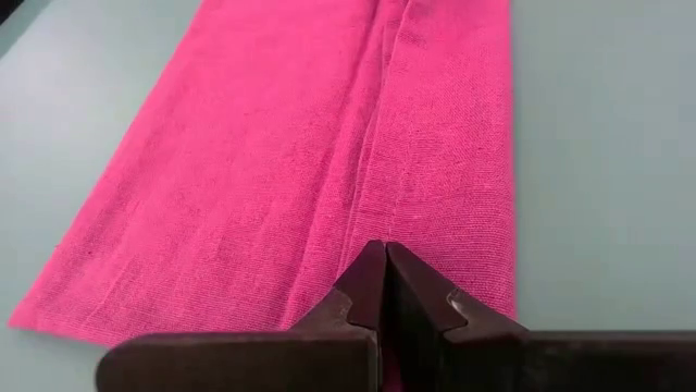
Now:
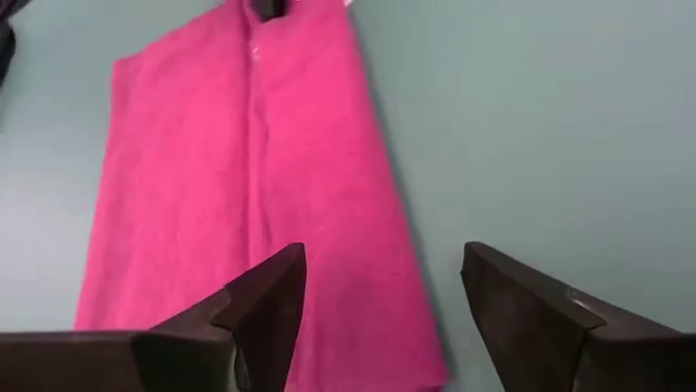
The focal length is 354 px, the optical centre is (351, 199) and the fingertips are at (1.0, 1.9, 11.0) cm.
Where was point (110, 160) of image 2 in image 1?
[185, 48]
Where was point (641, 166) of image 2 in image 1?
out of view
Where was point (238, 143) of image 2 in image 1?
[339, 90]
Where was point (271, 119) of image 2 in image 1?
[391, 76]
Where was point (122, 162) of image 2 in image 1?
[198, 55]
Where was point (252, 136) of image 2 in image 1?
[358, 87]
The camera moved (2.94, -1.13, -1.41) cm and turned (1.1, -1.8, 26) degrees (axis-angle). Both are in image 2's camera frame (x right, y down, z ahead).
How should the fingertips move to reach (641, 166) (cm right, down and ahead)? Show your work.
Same point in image 1: out of view, so can't triangulate
Depth by eye ≈ 9.9 cm
Right of the camera = (x − centre x) × depth ÷ focal length = (641 − 351) × 9.9 ÷ 354 = 8.1 cm
Down from the camera = (y − centre y) × depth ÷ focal length = (166 − 199) × 9.9 ÷ 354 = -0.9 cm
From the fingertips = (right, down, depth) − fingertips = (8.1, -0.9, 9.9) − (1.0, 1.9, 11.0) = (7.1, -2.8, -1.1) cm
Between the fingers? no
